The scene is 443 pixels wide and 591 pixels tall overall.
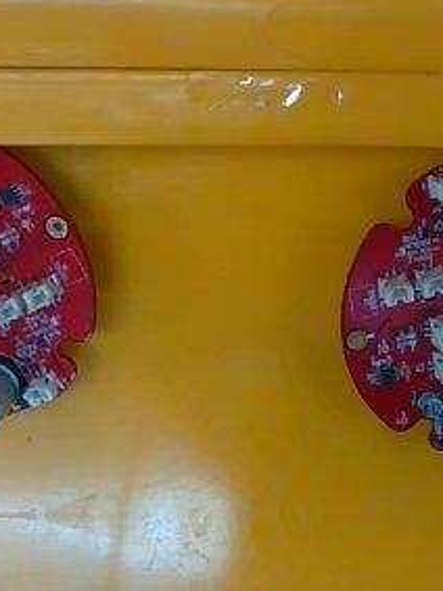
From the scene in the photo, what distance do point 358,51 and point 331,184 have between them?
78 millimetres

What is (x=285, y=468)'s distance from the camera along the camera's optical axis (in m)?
0.269

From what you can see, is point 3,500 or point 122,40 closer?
point 122,40

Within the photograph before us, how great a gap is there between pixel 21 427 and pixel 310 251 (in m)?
0.108

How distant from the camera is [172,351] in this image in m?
0.254

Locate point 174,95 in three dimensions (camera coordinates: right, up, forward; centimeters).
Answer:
(-0.9, 4.0, 16.2)

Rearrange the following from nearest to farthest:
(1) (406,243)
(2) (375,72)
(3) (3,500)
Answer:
(2) (375,72) → (1) (406,243) → (3) (3,500)

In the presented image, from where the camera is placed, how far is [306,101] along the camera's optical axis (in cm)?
16.1

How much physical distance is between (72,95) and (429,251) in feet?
0.363

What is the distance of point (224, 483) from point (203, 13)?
0.538ft

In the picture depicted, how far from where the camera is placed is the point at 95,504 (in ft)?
0.910

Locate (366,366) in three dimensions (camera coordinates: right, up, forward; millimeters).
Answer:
(42, -20, 236)

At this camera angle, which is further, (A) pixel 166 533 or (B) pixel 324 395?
(A) pixel 166 533

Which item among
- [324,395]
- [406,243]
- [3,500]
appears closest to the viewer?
[406,243]

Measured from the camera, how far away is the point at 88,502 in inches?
10.91

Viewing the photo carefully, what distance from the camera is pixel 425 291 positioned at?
22.7 centimetres

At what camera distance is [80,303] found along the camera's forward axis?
23.4cm

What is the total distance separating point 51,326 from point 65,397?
0.107 ft

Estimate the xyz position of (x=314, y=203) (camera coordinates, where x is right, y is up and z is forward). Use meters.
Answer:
(0.027, 0.026, 0.234)

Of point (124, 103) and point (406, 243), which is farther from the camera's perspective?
point (406, 243)

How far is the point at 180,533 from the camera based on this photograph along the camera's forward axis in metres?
0.280

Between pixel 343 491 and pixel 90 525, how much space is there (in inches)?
3.34

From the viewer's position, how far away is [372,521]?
0.275 metres
